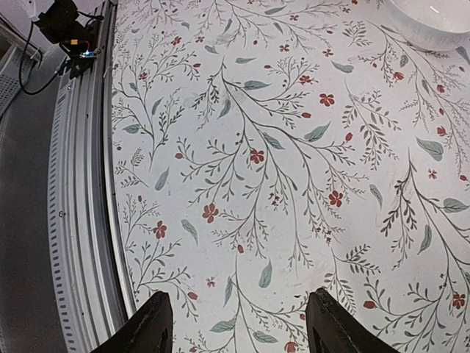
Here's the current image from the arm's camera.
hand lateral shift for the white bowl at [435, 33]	19.5 cm to the right
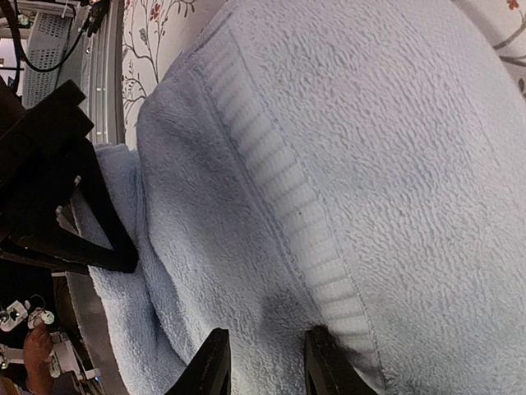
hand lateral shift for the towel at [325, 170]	1.8 cm to the right
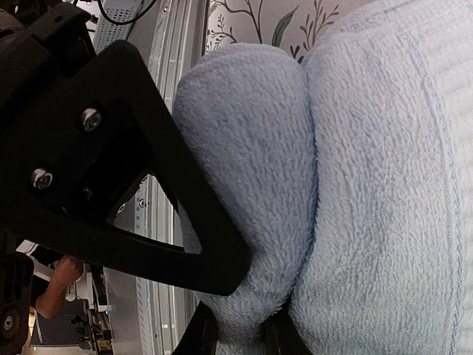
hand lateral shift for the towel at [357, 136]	3.4 cm to the right
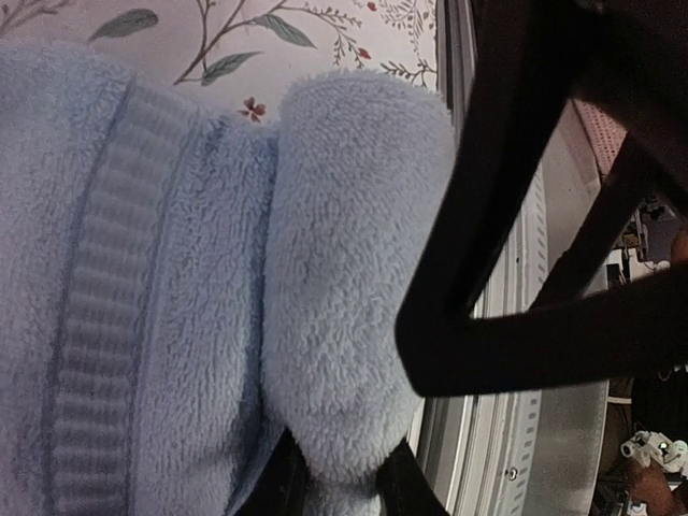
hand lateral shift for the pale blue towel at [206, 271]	3.4 cm to the left
